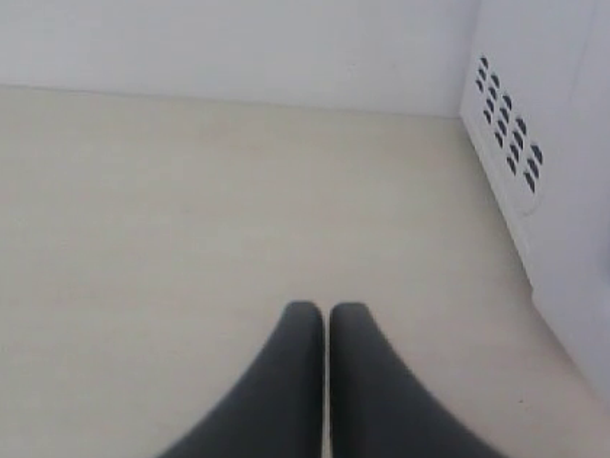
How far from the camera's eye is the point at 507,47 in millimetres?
534

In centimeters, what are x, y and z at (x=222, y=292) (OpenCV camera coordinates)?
(-5.1, 4.0, 44.9)

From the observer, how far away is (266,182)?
572 millimetres

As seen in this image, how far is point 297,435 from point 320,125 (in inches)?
23.86

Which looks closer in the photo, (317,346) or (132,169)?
(317,346)

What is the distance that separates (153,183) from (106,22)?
0.643ft

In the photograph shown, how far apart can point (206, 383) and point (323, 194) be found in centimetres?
21.7

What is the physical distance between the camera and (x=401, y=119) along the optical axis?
69.2cm

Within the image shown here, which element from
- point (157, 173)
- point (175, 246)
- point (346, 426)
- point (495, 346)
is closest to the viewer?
point (346, 426)

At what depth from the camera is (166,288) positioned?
45.1 cm

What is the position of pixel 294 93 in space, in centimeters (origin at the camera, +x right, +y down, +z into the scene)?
(-1.1, -13.2, 69.2)

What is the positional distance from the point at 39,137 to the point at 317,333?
0.571 m

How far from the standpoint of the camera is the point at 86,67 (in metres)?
0.688

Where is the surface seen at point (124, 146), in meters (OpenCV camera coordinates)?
(-0.154, -0.071, 0.613)

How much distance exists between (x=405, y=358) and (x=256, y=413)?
336mm

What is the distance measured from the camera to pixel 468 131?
64.3 centimetres

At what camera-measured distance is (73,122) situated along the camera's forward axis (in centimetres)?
64.6

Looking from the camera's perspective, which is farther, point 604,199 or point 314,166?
point 314,166

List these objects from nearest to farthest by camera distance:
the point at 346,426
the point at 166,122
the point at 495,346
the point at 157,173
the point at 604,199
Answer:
the point at 346,426, the point at 604,199, the point at 495,346, the point at 157,173, the point at 166,122

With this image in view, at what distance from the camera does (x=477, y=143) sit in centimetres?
61.0

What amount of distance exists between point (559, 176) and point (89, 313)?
0.943ft

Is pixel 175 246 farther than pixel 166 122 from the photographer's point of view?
No

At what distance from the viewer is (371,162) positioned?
2.006 feet
